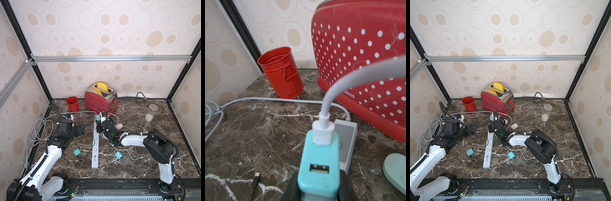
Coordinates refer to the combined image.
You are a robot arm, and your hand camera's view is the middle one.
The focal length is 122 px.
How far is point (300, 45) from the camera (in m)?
0.478
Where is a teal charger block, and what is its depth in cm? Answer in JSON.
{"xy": [319, 169], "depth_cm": 7.7}
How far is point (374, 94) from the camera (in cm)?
20.1
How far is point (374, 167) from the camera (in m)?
0.205
